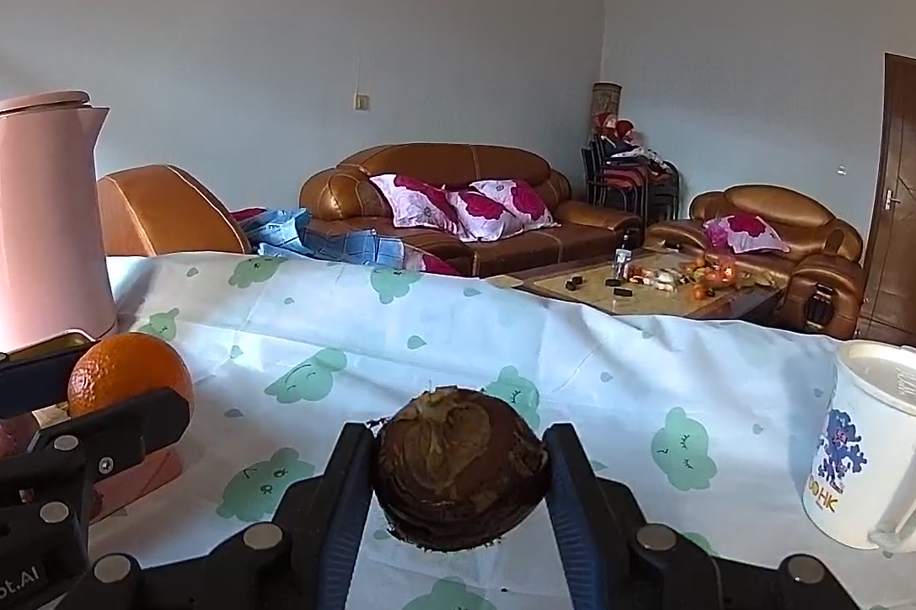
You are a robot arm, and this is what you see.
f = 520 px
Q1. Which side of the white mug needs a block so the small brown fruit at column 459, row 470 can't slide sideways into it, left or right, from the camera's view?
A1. left

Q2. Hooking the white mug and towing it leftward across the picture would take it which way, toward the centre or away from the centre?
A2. toward the centre

